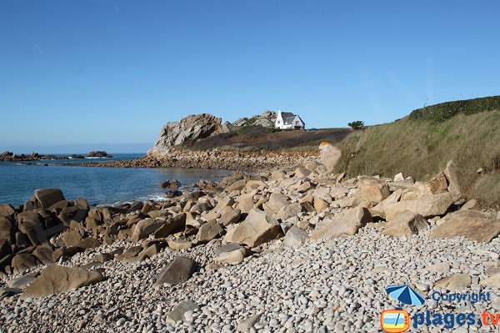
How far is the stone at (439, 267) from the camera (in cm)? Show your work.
Endpoints: (428, 268), (450, 267)
Real size ≈ 32.7 cm
Apparent size = √((450 − 428)² + (268 − 267)²) = 22 px
Focal length ≈ 380 px
Depth = focal length × real size / apparent size = 380 × 32.7 / 22 = 564.8 cm
